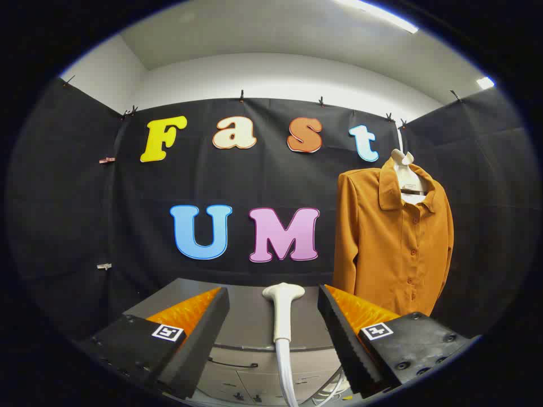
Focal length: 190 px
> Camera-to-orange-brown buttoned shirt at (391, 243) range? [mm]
375
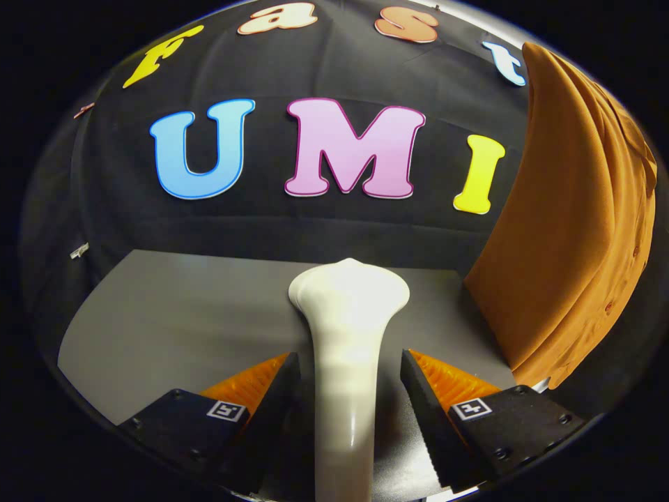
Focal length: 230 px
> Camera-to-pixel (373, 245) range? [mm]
701
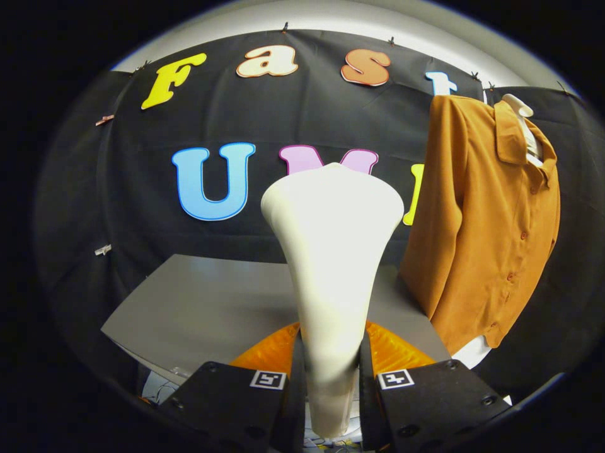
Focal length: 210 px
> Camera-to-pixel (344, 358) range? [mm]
92
